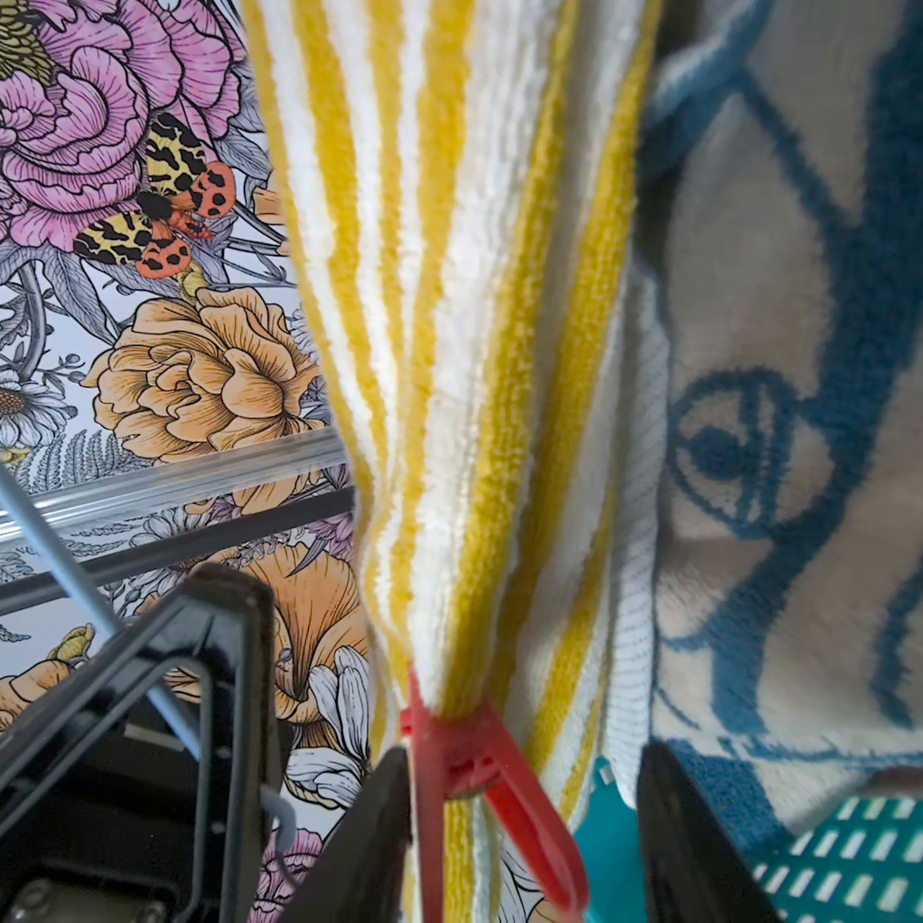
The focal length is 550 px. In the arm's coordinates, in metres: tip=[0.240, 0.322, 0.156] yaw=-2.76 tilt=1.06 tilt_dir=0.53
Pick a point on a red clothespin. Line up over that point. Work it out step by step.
Red clothespin: pixel (475, 747)
Going straight down, the gripper lands at: (526, 768)
Error right in the picture ≈ -0.006 m
Error up in the picture ≈ 0.003 m
Picture right, in the arm's axes = (cos(yaw), sin(yaw)) = (cos(-2.76), sin(-2.76)) = (-0.928, -0.372)
Picture up, in the arm's axes = (-sin(yaw), cos(yaw)) = (0.372, -0.928)
Move = error right × picture right + error up × picture up = -0.006 × (-0.928, -0.372) + 0.003 × (0.372, -0.928) = (0.007, -0.001) m
New position = tip + move = (0.240, 0.322) + (0.007, -0.001) = (0.247, 0.321) m
Distance to move = √(0.007² + (-0.001)²) = 0.007 m
Lined up before the move (within 0.02 m)? 0.007 < 0.02, so yes
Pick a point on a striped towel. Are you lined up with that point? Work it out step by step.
Striped towel: pixel (475, 282)
Going straight down, the gripper lands at: (526, 768)
Error right in the picture ≈ -0.025 m
Error up in the picture ≈ 0.072 m
Picture right, in the arm's axes = (cos(yaw), sin(yaw)) = (cos(-2.76), sin(-2.76)) = (-0.928, -0.372)
Picture up, in the arm's axes = (-sin(yaw), cos(yaw)) = (0.372, -0.928)
Move = error right × picture right + error up × picture up = -0.025 × (-0.928, -0.372) + 0.072 × (0.372, -0.928) = (0.050, -0.058) m
New position = tip + move = (0.240, 0.322) + (0.050, -0.058) = (0.290, 0.264) m
Distance to move = √(0.050² + (-0.058)²) = 0.077 m
Lined up (within 0.02 m)? 0.077 ≥ 0.02, so no
